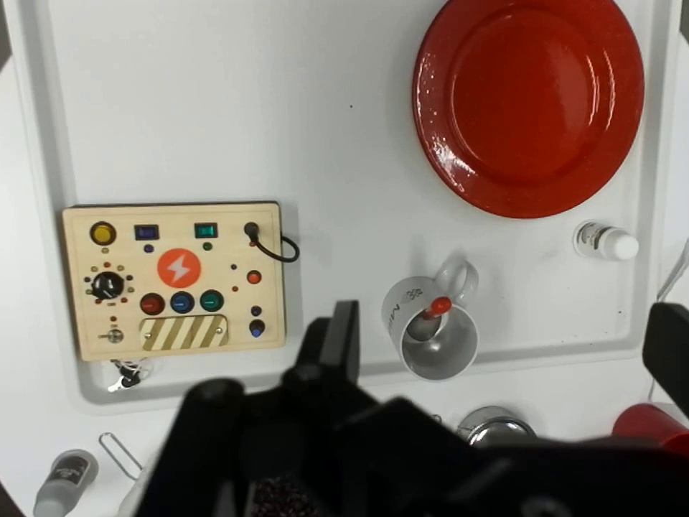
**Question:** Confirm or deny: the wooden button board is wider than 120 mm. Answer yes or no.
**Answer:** yes

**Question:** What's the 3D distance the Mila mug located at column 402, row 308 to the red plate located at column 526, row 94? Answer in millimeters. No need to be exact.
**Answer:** 263

